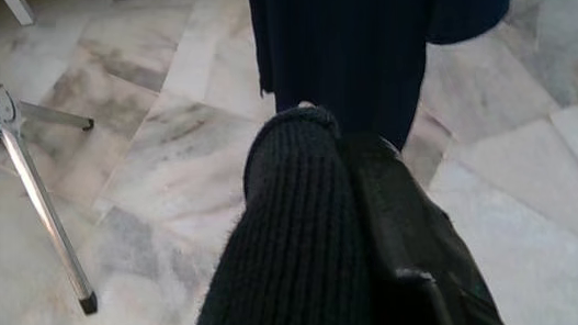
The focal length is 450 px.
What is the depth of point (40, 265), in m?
0.873
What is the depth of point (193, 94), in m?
1.094
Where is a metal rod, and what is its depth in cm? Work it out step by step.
Position in the image: (12, 138)
Opposite edges: (6, 126), (93, 312)
Size in pixels = √((93 - 6)² + (312 - 126)²) = 205 px
Real size ≈ 35.4 cm
Depth = focal length · real size / size in pixels = 450 · 35.4 / 205 = 77.7 cm
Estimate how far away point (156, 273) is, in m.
0.834
